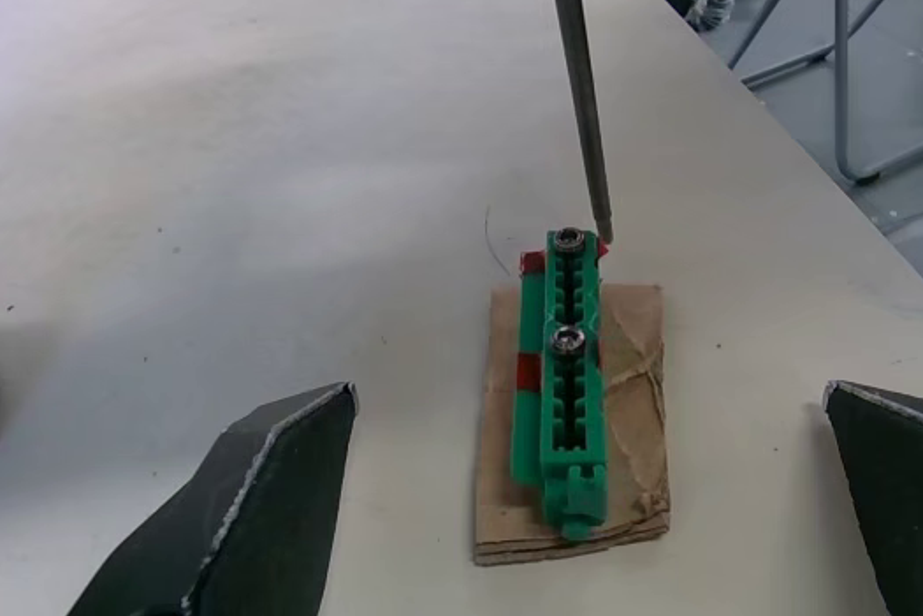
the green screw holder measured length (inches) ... 1.8
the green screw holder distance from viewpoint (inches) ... 3.6
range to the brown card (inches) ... 3.8
